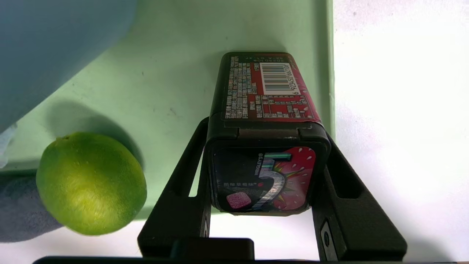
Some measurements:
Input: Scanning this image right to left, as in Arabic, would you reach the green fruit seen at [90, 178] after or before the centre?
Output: after
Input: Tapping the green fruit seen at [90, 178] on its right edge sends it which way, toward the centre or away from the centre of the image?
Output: away from the centre
